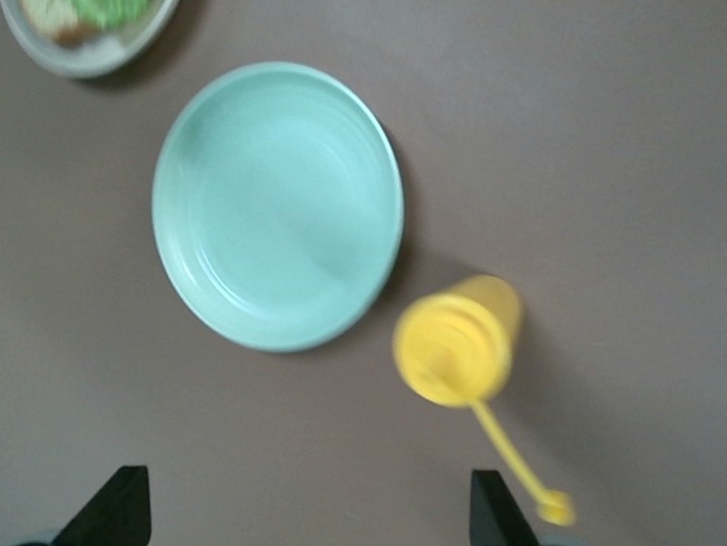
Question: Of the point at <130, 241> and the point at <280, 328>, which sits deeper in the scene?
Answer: point at <130, 241>

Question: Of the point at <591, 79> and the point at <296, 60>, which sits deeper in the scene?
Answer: point at <296, 60>

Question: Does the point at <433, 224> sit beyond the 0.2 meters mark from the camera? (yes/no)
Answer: Yes

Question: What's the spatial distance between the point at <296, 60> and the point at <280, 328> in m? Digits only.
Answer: 0.195

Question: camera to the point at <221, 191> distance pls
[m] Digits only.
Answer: 0.418

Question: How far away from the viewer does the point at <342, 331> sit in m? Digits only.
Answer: 0.395

